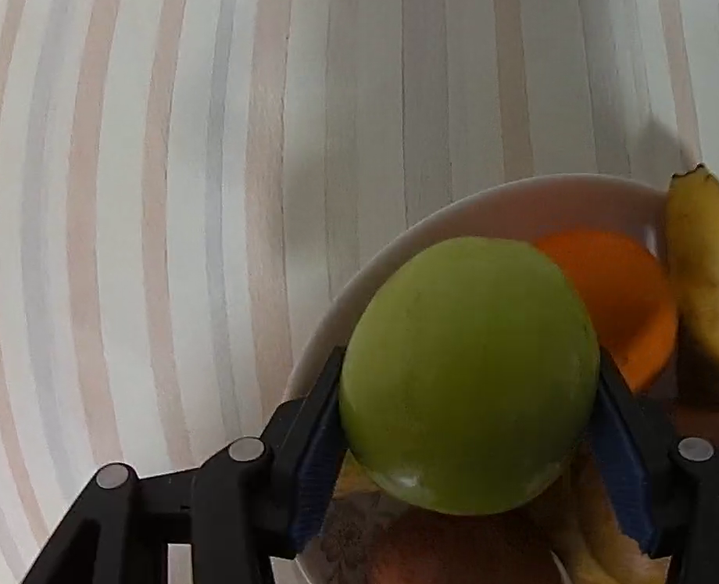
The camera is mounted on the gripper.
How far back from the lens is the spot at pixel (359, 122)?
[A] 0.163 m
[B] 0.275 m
A
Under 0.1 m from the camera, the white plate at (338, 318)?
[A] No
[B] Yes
A
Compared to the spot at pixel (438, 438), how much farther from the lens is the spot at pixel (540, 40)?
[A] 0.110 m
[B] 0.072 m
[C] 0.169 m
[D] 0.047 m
B
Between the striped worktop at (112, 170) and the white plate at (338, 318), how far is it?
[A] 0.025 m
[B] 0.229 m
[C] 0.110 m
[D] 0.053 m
C
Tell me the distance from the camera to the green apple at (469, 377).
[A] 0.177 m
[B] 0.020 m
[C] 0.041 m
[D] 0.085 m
D
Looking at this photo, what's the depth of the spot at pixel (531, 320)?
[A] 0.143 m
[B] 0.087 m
B
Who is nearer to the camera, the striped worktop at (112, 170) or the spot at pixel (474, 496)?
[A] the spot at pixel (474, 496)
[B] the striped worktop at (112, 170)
A
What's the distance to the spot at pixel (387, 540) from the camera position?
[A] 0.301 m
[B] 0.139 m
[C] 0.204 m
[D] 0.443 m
B
